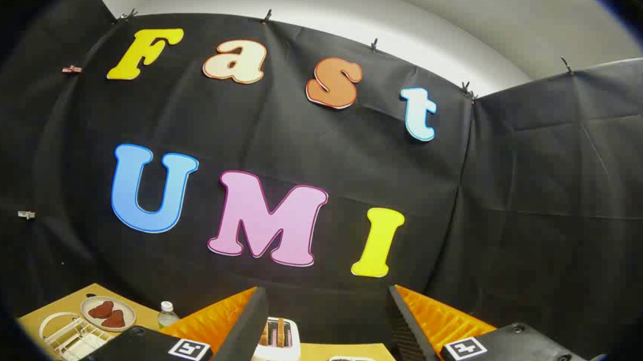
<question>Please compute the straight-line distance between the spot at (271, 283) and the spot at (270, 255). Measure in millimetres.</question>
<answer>111mm.</answer>
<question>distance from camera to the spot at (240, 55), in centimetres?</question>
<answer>76.1cm.</answer>
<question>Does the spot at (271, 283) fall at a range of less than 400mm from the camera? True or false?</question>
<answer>False.</answer>
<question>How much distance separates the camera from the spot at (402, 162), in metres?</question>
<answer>0.889m.</answer>
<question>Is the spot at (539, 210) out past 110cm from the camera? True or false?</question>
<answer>False.</answer>
